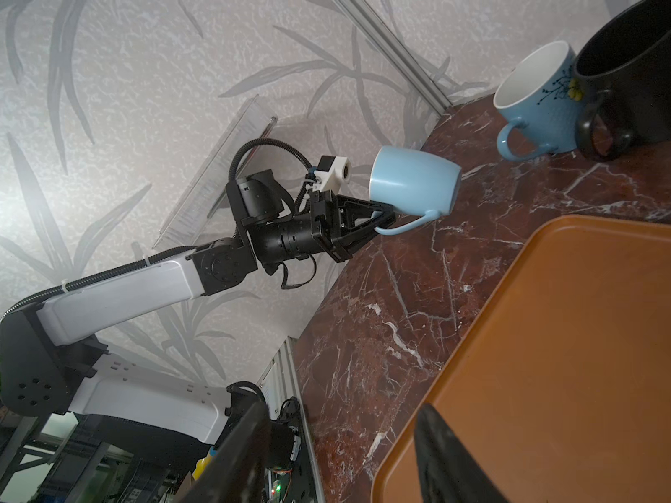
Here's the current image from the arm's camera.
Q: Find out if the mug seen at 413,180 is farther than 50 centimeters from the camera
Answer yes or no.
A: No.
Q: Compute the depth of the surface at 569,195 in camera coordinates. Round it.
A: Approximately 33 centimeters.
